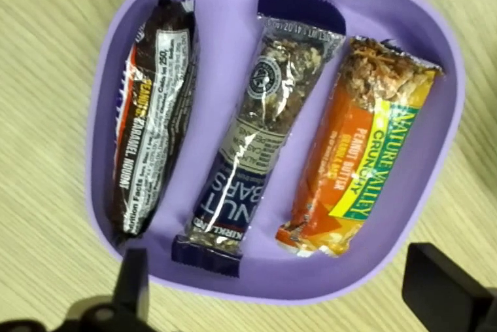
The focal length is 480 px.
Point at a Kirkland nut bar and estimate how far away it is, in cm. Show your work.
Position in the image: (251, 144)
Endpoints: (213, 271), (300, 22)
Size in pixels = sqrt((300 - 213)**2 + (271 - 22)**2) = 264 px
Real size ~ 14.5 cm
Depth = focal length * real size / size in pixels = 480 * 14.5 / 264 = 26.4 cm
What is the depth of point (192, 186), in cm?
28.8
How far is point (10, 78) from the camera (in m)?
0.26
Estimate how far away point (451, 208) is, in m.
0.29
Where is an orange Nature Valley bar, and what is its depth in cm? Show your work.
Position in the image: (352, 157)
Endpoints: (301, 255), (398, 50)
Size in pixels = sqrt((398 - 301)**2 + (255 - 50)**2) = 227 px
Real size ~ 12.0 cm
Depth = focal length * real size / size in pixels = 480 * 12.0 / 227 = 25.4 cm
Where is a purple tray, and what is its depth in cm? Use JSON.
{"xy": [219, 46], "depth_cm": 25.1}
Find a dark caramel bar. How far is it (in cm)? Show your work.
Position in the image: (157, 111)
Endpoints: (118, 114), (187, 126)
Size in pixels = sqrt((187 - 118)**2 + (126 - 114)**2) = 70 px
Real size ~ 3.7 cm
Depth = focal length * real size / size in pixels = 480 * 3.7 / 70 = 25.4 cm
